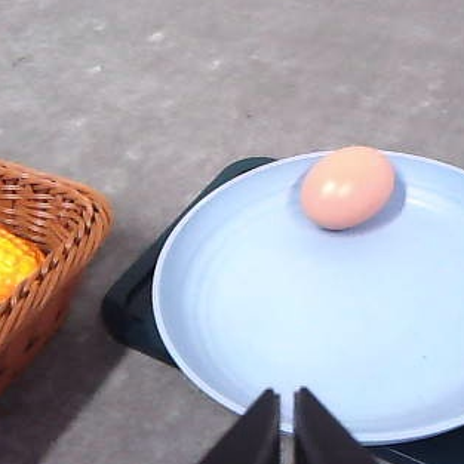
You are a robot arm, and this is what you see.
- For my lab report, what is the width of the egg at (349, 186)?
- Edge to edge, the egg at (349, 186) spans 5.4 cm.
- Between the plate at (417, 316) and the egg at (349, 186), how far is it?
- The egg at (349, 186) and the plate at (417, 316) are 7.9 cm apart.
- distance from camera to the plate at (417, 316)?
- The photo places the plate at (417, 316) at a depth of 33.4 cm.
